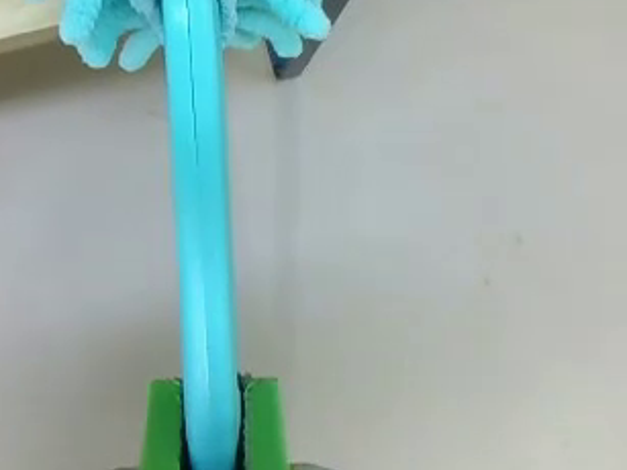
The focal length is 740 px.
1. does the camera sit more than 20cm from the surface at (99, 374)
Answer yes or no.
yes
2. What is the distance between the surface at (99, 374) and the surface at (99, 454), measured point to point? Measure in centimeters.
4.2
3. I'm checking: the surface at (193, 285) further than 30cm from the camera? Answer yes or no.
no
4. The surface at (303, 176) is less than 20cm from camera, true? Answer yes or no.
no
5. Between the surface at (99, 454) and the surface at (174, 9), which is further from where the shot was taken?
surface at (99, 454)
